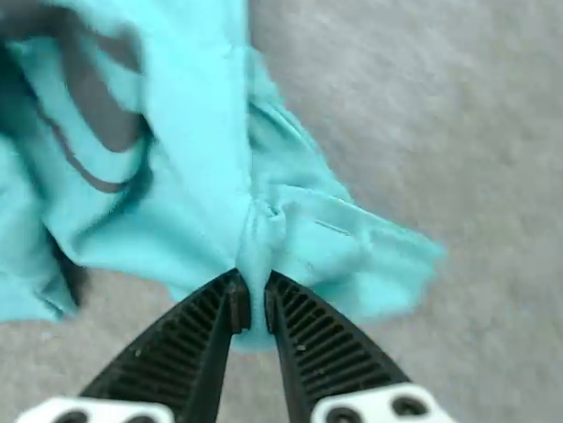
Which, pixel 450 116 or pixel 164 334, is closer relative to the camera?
pixel 164 334

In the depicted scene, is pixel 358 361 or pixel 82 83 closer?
pixel 358 361

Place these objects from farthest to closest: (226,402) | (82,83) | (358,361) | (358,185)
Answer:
(226,402) > (358,185) > (82,83) > (358,361)

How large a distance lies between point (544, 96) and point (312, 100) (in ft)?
0.288

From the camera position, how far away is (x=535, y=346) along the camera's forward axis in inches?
7.46

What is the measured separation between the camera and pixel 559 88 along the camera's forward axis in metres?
0.159

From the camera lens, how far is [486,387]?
0.641 feet

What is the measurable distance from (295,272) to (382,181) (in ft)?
0.167

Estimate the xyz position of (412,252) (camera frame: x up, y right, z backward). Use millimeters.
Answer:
(-17, 52, -168)

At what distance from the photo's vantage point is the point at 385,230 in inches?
6.43

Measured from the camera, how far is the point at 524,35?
15.3cm

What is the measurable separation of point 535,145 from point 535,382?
0.111 m

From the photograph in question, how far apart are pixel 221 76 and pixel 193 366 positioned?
0.299 ft

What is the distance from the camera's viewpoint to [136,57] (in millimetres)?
134

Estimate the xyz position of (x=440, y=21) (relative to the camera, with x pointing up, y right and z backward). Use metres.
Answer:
(0.068, 0.057, -0.151)

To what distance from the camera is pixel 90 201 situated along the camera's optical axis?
151mm

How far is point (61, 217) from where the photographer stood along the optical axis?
152mm

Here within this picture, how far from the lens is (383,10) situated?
0.150m

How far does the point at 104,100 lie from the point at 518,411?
226 millimetres

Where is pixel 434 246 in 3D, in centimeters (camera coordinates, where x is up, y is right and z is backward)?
(-1.4, 6.3, -17.4)

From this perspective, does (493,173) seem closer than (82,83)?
No

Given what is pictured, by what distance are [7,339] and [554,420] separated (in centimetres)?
25.7

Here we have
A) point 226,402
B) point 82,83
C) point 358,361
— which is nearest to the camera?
point 358,361
